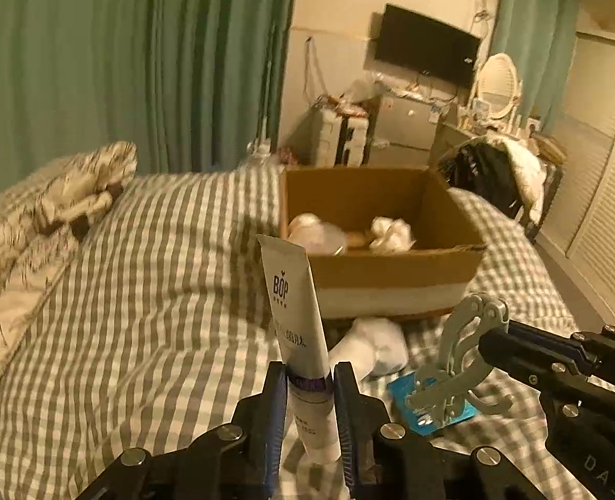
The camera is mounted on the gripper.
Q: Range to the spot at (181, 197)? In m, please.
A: 0.433 meters
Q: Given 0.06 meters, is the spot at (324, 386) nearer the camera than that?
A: no
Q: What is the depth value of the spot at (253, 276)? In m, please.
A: 0.389 meters
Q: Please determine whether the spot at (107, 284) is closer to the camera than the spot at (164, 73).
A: yes
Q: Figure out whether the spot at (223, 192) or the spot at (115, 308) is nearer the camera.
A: the spot at (115, 308)
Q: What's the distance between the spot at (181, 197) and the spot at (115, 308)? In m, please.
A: 0.184 meters
